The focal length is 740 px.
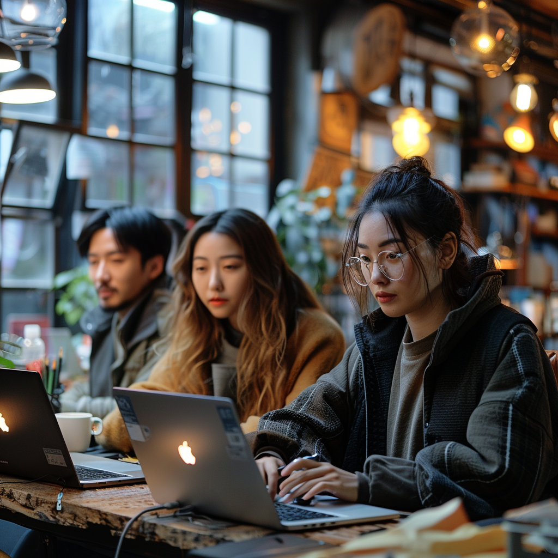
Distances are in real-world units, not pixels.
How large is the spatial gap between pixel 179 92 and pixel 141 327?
82.8 inches

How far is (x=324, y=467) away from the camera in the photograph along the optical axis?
1289 mm

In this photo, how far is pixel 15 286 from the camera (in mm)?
3551

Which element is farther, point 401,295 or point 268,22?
point 268,22

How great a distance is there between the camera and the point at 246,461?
3.50 ft

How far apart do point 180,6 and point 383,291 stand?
3.31 meters

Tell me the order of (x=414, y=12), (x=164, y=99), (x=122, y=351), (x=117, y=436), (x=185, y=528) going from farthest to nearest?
(x=414, y=12) → (x=164, y=99) → (x=122, y=351) → (x=117, y=436) → (x=185, y=528)

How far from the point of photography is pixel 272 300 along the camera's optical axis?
6.82 ft

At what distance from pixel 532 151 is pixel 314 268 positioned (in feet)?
10.1

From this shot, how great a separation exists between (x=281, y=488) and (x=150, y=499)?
24 cm

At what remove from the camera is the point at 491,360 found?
135cm

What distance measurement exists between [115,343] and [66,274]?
1.04m

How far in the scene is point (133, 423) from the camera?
124 cm

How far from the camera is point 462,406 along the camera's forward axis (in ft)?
4.47

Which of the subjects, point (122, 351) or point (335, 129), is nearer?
point (122, 351)

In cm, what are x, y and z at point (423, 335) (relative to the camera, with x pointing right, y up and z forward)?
(30, -12, 155)

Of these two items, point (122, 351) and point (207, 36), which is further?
point (207, 36)

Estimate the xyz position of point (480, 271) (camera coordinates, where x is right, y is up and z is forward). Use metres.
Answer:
(0.41, 0.02, 1.52)

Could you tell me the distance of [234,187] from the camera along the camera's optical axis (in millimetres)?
4539

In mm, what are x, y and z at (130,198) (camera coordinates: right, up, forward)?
(-794, 433, 3971)

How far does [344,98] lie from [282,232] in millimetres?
1282

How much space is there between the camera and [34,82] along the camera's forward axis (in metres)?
2.44

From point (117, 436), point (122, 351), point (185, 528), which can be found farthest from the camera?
point (122, 351)
